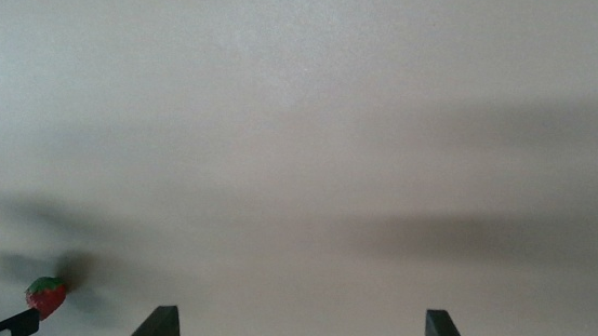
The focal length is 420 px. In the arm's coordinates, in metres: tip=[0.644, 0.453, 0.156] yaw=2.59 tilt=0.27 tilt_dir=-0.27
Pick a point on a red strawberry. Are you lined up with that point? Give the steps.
Red strawberry: at (45, 293)
Spot straight below the gripper: (371, 204)
Error right in the picture ≈ -0.302 m
Error up in the picture ≈ -0.098 m
Picture right, in the arm's axes = (cos(yaw), sin(yaw)) = (cos(2.59), sin(2.59)) = (-0.852, 0.524)
Picture up, in the arm's axes = (-sin(yaw), cos(yaw)) = (-0.524, -0.852)
Move = error right × picture right + error up × picture up = -0.302 × (-0.852, 0.524) + (-0.098) × (-0.524, -0.852) = (0.309, -0.075) m
Goal = tip + move = (0.644, 0.453) + (0.309, -0.075) = (0.953, 0.378) m
Length of the move = √(0.309² + (-0.075)²) = 0.318 m
Lined up (within 0.02 m)? 0.318 ≥ 0.02, so no
